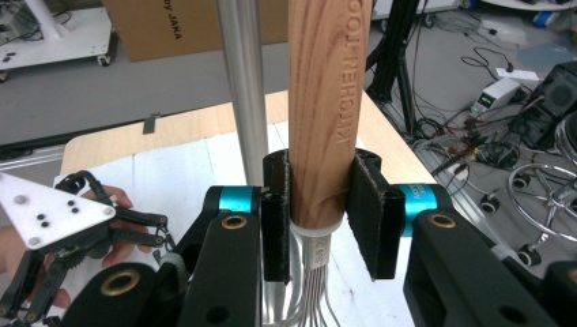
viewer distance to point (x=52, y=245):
24 cm
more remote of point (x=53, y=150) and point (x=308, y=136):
Point (x=53, y=150)
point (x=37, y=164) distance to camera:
130 cm
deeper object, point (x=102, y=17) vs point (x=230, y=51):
Point (x=102, y=17)
